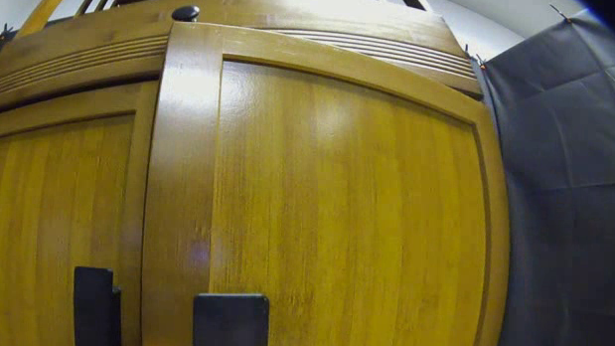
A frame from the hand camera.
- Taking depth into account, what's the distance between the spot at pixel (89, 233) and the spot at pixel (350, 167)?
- 19.7 cm
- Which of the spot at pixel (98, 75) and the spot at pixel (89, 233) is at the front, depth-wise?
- the spot at pixel (89, 233)
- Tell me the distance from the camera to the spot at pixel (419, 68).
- 27.8 cm
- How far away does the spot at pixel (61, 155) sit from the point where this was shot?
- 21.2 cm
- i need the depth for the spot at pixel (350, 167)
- 20.1 cm
